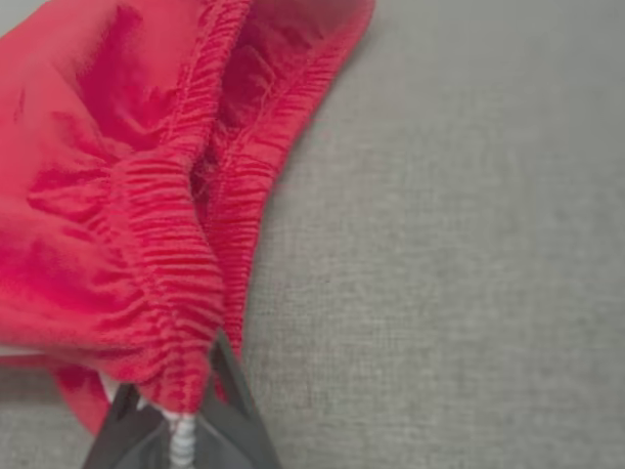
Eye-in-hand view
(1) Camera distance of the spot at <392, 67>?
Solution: 0.217 m.
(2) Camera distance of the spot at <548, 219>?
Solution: 0.150 m.
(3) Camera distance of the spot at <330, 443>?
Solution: 0.116 m.
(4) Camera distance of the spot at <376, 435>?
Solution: 0.116 m.
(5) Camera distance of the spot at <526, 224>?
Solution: 0.150 m.
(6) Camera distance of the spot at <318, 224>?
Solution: 0.164 m.
